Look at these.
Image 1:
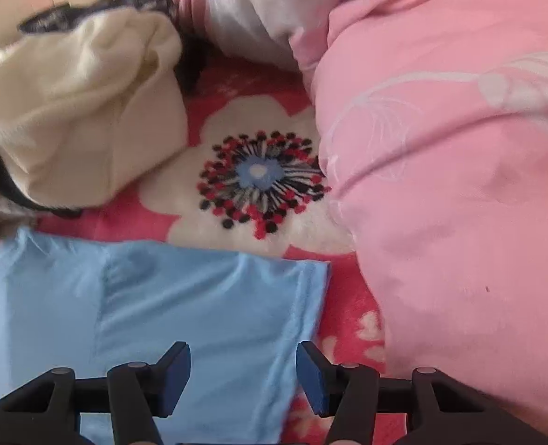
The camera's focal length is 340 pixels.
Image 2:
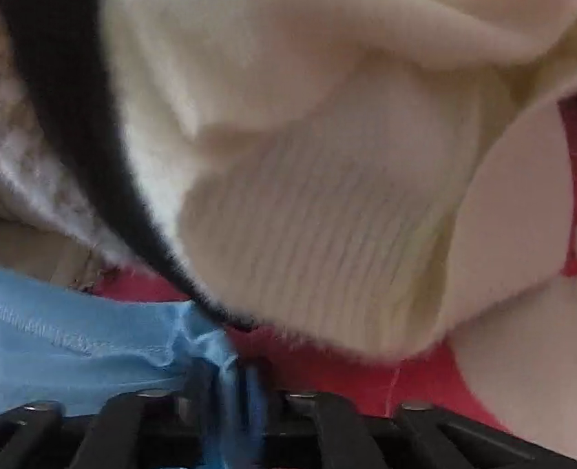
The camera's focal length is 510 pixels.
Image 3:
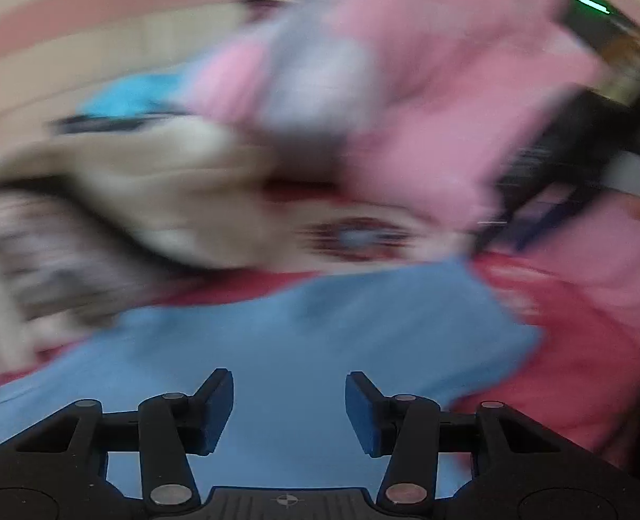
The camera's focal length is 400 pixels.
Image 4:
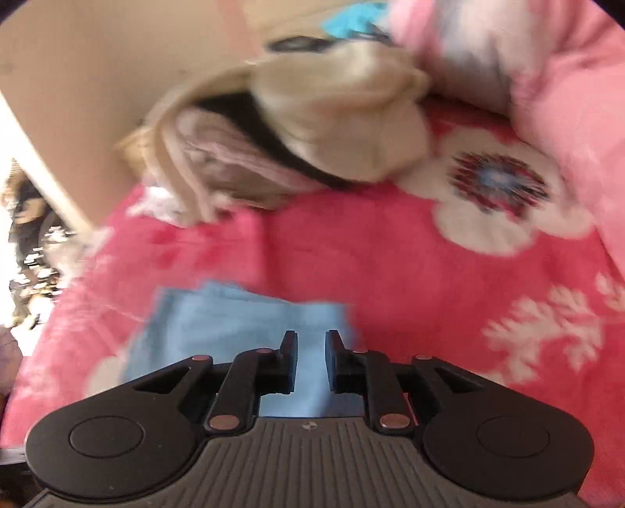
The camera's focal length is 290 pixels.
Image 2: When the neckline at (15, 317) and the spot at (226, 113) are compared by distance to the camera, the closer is the spot at (226, 113).
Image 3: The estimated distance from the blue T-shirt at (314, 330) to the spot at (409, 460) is 238 millimetres.
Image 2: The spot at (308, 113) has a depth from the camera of 141 millimetres.
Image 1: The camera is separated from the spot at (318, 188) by 285 millimetres.
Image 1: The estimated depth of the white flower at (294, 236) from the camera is 261 millimetres.
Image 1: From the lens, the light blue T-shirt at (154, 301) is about 242 millimetres away.
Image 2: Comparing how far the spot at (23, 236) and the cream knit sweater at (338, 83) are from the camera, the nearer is the cream knit sweater at (338, 83).
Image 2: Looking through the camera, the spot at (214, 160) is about 126 millimetres away.
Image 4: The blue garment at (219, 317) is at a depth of 245 millimetres.
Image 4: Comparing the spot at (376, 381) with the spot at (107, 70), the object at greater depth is the spot at (107, 70).
